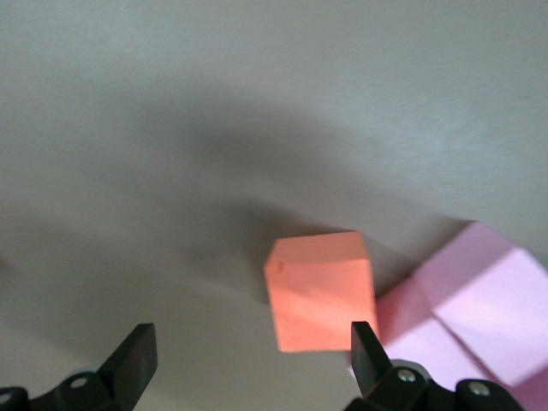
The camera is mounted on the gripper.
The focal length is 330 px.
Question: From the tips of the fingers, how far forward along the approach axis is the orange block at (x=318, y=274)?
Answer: approximately 3.4 centimetres

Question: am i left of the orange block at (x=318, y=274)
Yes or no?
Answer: yes

